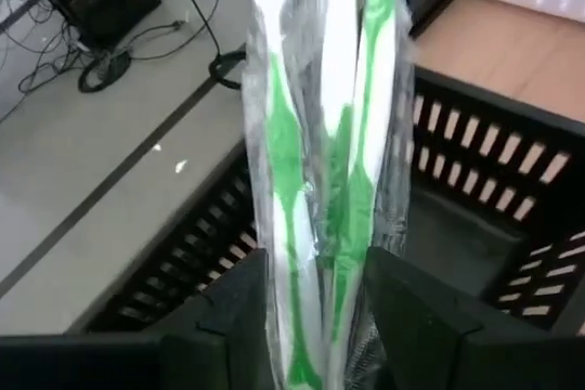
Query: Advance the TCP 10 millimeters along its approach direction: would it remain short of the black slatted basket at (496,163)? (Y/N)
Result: Y
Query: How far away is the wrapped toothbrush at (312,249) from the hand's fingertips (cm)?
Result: It measures 0.4 centimeters.
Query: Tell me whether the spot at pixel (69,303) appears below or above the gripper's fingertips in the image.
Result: In the image, the spot at pixel (69,303) is below the gripper's fingertips.
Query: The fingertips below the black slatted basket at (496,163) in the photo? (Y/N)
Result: Y.
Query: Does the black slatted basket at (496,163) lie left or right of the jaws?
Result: Right.
